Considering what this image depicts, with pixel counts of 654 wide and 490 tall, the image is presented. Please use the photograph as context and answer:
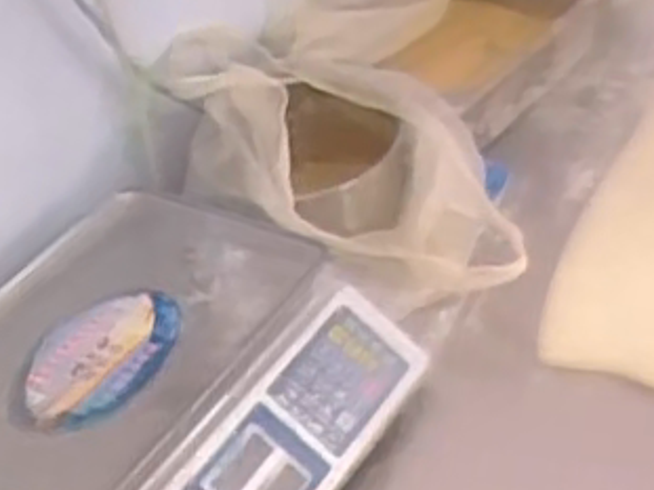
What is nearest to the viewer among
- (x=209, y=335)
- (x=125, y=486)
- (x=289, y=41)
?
(x=125, y=486)

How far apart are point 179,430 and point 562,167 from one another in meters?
0.53

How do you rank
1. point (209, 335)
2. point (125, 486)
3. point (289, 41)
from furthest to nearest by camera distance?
1. point (289, 41)
2. point (209, 335)
3. point (125, 486)

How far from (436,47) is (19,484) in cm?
72.7

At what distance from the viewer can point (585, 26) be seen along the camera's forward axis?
4.112 ft

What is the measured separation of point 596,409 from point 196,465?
306 millimetres

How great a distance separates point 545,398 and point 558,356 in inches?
2.48

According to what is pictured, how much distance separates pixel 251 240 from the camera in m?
1.01

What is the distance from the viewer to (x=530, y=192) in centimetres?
122.6

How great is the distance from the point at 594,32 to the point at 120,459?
69.3 centimetres

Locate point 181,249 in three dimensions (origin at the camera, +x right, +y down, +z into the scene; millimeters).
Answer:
(-118, 3, 1008)

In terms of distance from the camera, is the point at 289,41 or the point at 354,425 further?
the point at 289,41

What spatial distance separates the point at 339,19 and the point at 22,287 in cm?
50.5

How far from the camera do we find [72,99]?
43.20 inches

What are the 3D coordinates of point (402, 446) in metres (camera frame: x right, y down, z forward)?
(0.061, 0.158, 0.935)

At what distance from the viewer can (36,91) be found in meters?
1.08

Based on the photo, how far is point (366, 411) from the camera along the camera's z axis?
0.95 m

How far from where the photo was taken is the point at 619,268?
1052mm

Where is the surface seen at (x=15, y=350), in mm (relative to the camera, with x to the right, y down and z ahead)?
(-237, 81, 953)

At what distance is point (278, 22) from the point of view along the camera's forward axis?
130.0cm

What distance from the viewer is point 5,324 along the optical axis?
3.179 feet

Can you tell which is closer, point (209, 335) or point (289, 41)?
point (209, 335)
